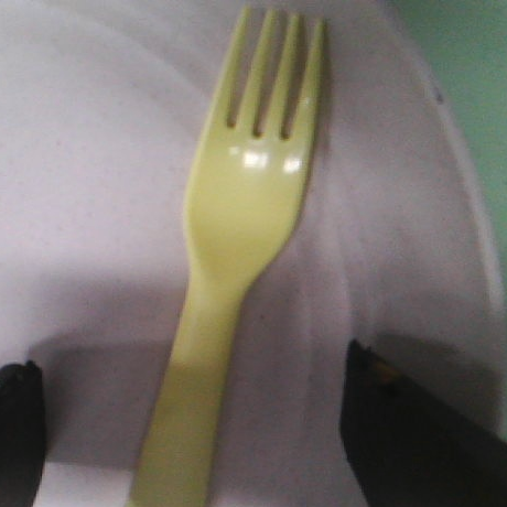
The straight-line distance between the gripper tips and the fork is 4.6 cm.
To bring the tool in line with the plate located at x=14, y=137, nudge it left.
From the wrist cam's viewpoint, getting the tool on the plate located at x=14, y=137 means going up.
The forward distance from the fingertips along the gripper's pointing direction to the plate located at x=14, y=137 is 2.8 cm.
